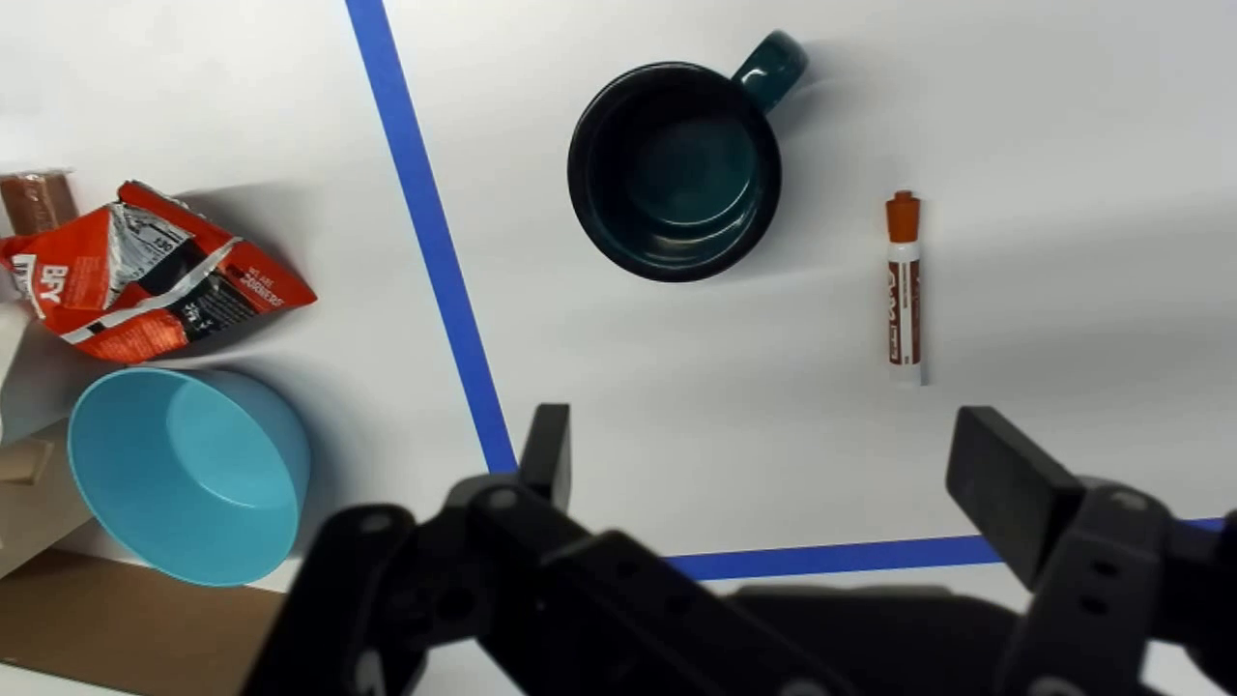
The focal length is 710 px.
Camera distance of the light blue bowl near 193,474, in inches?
Roughly 22.7 inches from the viewpoint.
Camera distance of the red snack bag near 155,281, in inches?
Roughly 17.3 inches from the viewpoint.
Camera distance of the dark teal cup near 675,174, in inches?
Roughly 16.6 inches from the viewpoint.
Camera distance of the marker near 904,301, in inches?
Roughly 16.6 inches from the viewpoint.
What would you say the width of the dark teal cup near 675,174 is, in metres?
Looks like 0.100 metres.
